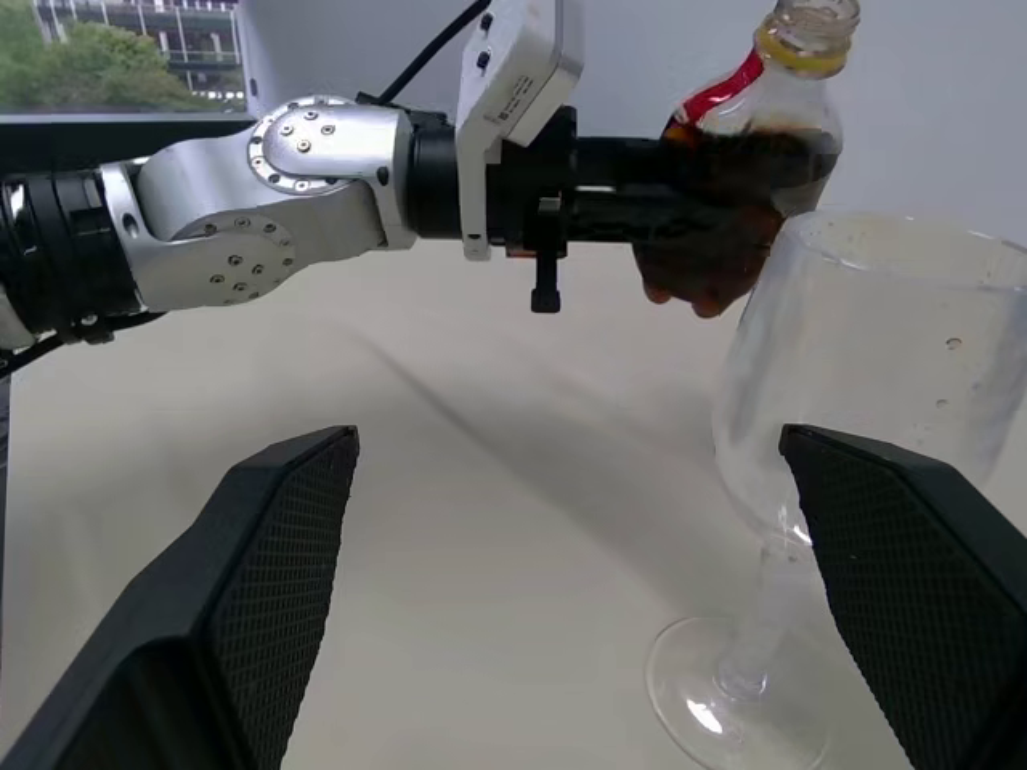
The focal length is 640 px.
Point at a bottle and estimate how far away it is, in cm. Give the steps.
Pixel: (761, 132)
Edge pixels: (669, 121), (829, 175)
Apparent span = √((829 - 669)² + (175 - 121)²) = 169 px
Physical span ≈ 6.2 cm
Depth = focal length × physical span / apparent span = 640 × 6.2 / 169 = 23.5 cm
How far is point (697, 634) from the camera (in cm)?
23.7
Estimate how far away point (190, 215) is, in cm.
22.7
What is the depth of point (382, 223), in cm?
25.3
